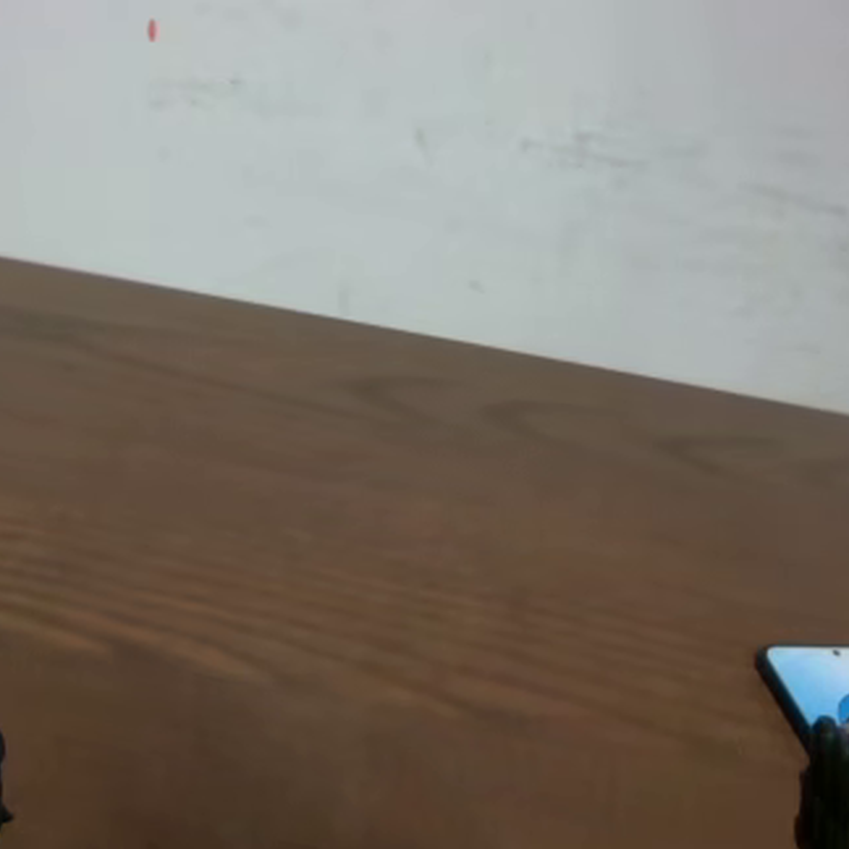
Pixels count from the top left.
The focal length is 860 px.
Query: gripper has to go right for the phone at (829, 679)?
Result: Yes
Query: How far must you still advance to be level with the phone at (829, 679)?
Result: 213 mm
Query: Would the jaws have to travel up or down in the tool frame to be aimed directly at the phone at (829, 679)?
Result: Down
